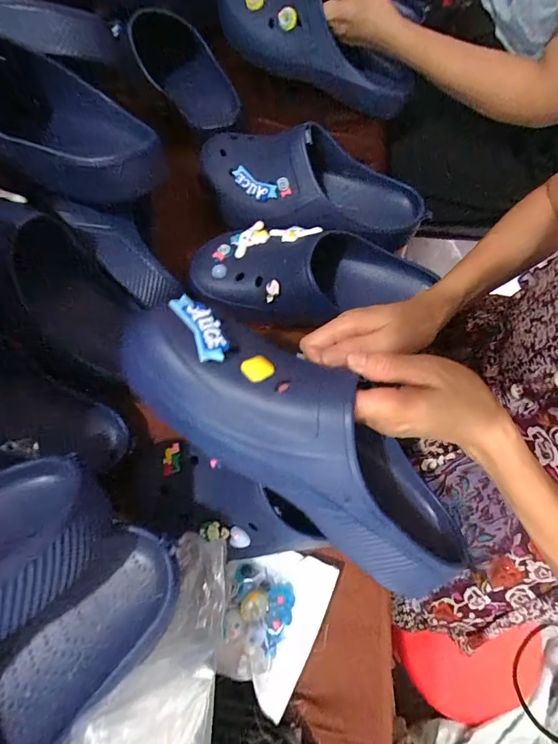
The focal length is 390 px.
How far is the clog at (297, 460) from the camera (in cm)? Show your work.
Opposite edges: (133, 319), (466, 562)
Physical span ~ 29.7 cm
Span in pixels = sqrt((466 - 133)**2 + (562 - 319)**2) = 412 px
Depth = focal length * physical span / span in pixels = 390 * 29.7 / 412 = 28.1 cm
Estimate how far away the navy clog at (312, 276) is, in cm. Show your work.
Opposite edges: (191, 260), (430, 287)
Physical span ~ 26.6 cm
Span in pixels = sqrt((430 - 191)**2 + (287 - 260)**2) = 241 px
Depth = focal length * physical span / span in pixels = 390 * 26.6 / 241 = 43.0 cm
